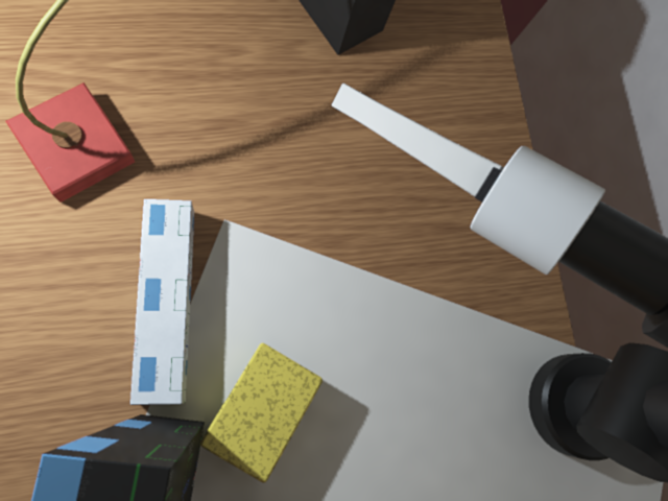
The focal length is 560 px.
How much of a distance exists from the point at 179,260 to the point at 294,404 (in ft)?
0.57

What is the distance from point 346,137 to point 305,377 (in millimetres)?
270

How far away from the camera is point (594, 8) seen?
93.3 centimetres

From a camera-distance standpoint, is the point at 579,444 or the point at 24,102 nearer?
the point at 24,102

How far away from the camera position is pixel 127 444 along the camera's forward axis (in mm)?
330

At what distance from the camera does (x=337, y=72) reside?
0.64m

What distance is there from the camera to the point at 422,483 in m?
0.56

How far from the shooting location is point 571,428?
0.56m

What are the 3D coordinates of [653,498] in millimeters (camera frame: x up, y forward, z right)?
(-263, 596, 340)

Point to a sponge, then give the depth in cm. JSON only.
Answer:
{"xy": [262, 412], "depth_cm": 51.1}

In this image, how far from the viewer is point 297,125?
0.62 metres

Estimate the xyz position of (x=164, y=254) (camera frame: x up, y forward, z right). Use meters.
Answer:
(-0.003, 0.530, -0.160)

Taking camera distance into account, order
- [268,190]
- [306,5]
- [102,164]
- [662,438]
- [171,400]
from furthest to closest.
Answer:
[306,5]
[268,190]
[102,164]
[171,400]
[662,438]

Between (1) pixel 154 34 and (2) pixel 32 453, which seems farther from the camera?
(1) pixel 154 34

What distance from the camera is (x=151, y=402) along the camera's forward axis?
0.50 m

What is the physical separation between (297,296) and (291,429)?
0.13m

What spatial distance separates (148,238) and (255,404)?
18.5cm

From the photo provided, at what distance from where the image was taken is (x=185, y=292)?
0.53 m

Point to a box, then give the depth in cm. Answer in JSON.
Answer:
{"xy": [163, 304], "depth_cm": 52.0}
